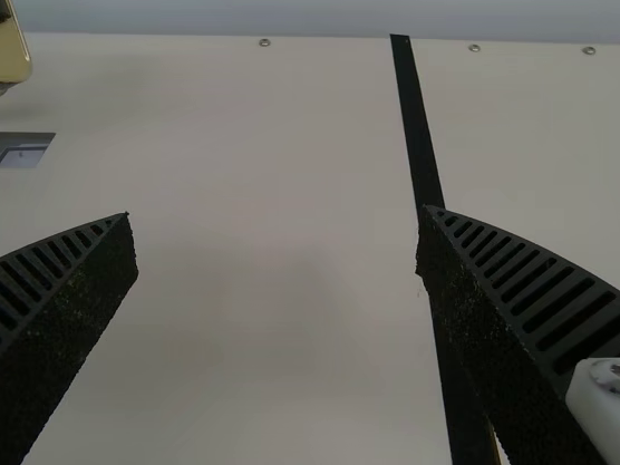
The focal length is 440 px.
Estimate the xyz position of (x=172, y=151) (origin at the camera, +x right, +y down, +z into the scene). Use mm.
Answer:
(-130, -77, 409)

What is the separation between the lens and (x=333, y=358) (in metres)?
0.291

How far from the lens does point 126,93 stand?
46.5 centimetres

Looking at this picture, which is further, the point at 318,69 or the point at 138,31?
the point at 138,31

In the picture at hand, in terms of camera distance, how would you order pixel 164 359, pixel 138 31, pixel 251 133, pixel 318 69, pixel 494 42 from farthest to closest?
pixel 138 31 > pixel 494 42 > pixel 318 69 > pixel 251 133 > pixel 164 359

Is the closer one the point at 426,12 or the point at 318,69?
the point at 318,69

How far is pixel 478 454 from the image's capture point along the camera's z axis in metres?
0.255

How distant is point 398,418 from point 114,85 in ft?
1.431

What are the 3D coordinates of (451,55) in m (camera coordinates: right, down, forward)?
(0.167, -0.210, 0.515)

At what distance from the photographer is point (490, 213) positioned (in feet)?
1.213

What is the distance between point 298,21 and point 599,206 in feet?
1.366

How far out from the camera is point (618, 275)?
0.333 metres

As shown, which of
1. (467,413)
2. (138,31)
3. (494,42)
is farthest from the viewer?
(138,31)

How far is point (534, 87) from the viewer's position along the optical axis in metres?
0.479

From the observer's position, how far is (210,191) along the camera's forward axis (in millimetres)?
380

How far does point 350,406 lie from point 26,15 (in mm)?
640

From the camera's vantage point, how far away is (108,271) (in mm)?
108

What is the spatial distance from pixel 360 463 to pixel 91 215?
0.280m

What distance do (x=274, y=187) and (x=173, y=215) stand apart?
0.089 metres

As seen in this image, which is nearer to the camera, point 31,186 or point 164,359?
point 164,359

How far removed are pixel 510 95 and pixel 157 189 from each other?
1.233ft

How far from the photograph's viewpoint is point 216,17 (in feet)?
1.864

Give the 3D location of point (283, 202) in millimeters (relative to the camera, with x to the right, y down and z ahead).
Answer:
(-22, -26, 374)
